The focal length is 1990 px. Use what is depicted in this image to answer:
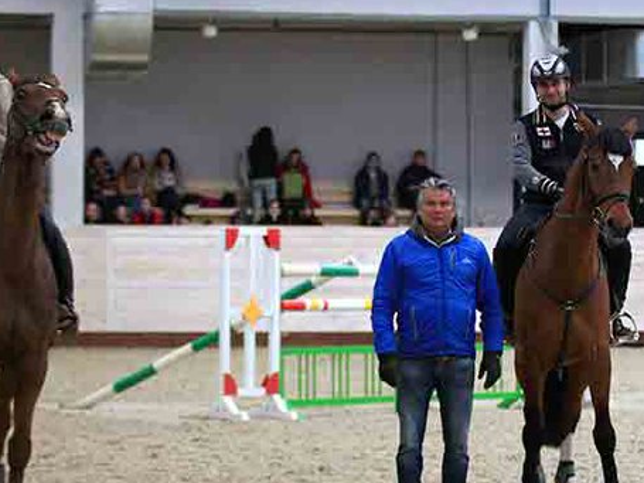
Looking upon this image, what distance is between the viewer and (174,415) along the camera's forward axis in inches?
666

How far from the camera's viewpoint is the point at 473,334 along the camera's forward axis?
399 inches

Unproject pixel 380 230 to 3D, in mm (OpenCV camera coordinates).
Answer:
(798, -156, 27384)

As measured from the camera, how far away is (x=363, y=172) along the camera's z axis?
104 feet

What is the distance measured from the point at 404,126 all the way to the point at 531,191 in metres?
22.2

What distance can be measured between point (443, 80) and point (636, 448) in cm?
1932

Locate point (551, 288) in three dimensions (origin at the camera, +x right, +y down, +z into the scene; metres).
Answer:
(1.18, 0.24, 10.23)

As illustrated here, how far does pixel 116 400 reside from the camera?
738 inches

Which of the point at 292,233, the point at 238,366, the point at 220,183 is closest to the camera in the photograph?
the point at 238,366

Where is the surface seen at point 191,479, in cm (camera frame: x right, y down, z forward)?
(-80, 147, 1236)

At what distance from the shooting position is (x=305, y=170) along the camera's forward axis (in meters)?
31.0

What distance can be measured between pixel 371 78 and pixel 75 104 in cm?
664

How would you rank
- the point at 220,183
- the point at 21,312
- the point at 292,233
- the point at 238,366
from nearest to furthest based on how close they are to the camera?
the point at 21,312, the point at 238,366, the point at 292,233, the point at 220,183

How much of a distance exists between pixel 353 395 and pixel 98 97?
46.0ft

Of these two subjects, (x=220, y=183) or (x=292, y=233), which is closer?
(x=292, y=233)

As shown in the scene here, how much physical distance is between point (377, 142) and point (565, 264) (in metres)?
22.7

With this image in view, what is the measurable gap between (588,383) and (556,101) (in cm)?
152

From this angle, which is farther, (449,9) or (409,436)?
(449,9)

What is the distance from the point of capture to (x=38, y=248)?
9.77m

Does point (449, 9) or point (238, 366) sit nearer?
point (238, 366)

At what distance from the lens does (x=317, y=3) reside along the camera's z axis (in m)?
28.1

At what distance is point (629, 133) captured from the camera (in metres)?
9.90

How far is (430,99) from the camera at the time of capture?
3292 cm
